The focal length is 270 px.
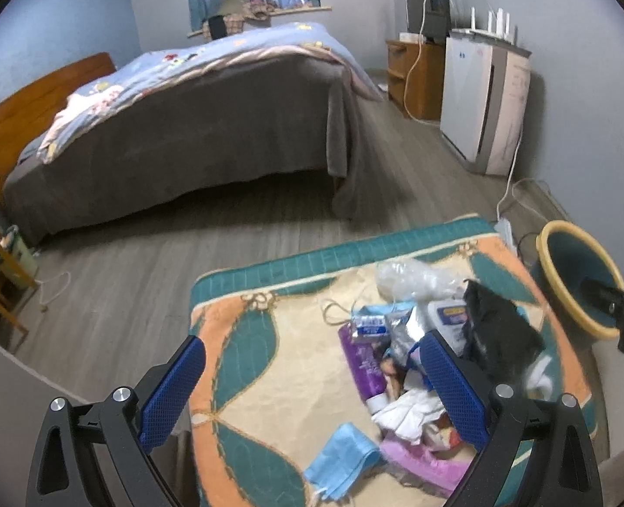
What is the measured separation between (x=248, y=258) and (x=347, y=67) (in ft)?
1.982

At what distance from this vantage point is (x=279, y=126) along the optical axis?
66.3cm

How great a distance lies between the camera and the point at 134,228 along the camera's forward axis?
0.916 m

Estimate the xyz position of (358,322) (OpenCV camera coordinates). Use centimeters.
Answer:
(5.0, 7.4, 27.8)

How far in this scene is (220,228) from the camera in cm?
84.2

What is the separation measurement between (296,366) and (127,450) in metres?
0.269

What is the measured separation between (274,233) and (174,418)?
0.739 m

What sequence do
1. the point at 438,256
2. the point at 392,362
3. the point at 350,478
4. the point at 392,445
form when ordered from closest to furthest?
1. the point at 350,478
2. the point at 392,445
3. the point at 392,362
4. the point at 438,256

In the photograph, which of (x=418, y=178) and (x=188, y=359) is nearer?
(x=188, y=359)

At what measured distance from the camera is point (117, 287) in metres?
0.716

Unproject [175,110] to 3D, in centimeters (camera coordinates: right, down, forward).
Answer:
(-40.2, -42.4, 63.4)

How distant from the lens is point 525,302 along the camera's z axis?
29.4 centimetres

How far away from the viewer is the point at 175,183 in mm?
791

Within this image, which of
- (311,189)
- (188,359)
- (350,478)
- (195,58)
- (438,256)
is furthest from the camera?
(311,189)

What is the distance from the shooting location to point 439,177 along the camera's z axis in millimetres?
942

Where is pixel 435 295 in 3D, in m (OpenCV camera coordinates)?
(0.155, 0.052, 0.308)

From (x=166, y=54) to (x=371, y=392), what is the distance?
2414 mm

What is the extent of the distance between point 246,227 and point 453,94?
3.484 ft

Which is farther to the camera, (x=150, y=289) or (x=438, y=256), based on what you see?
(x=150, y=289)

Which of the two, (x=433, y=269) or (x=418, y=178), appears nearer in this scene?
(x=433, y=269)

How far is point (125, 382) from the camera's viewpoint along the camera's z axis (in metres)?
0.499

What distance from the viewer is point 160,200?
83.9 centimetres

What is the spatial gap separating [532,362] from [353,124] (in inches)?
25.87
